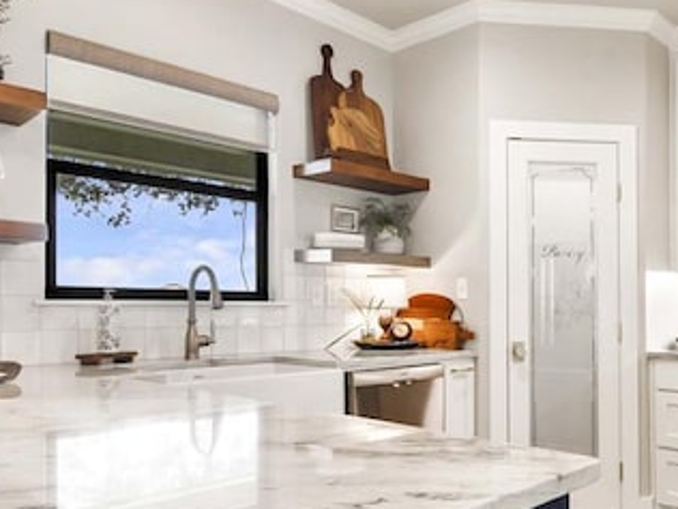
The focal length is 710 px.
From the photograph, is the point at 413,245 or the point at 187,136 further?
the point at 413,245

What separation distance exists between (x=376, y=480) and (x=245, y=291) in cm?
281

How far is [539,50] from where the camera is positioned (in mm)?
3781

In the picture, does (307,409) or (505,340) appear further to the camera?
(505,340)

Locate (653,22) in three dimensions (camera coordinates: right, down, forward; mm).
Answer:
(1718, -1269, 3719)

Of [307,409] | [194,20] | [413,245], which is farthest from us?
[413,245]

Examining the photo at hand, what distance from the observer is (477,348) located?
12.0ft

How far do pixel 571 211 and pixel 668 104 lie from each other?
918 mm

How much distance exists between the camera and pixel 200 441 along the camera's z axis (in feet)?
3.68

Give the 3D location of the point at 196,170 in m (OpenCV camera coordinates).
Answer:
(-0.65, -0.39, 3.53)

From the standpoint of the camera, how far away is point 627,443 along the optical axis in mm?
3535

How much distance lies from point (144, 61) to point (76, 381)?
5.09ft

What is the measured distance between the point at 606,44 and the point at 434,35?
960mm

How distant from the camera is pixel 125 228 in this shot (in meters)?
3.30

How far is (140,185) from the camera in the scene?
335cm

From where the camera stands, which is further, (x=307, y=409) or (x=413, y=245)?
(x=413, y=245)

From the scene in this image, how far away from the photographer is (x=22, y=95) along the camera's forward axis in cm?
262

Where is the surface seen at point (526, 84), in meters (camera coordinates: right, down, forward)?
(1.02, -0.92, 3.77)

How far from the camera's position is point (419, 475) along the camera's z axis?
884 mm

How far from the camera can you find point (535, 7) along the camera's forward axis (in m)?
3.75

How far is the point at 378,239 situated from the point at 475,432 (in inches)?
46.9

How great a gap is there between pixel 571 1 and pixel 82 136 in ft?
8.14

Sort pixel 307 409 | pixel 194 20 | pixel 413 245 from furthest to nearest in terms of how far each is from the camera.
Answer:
pixel 413 245, pixel 194 20, pixel 307 409
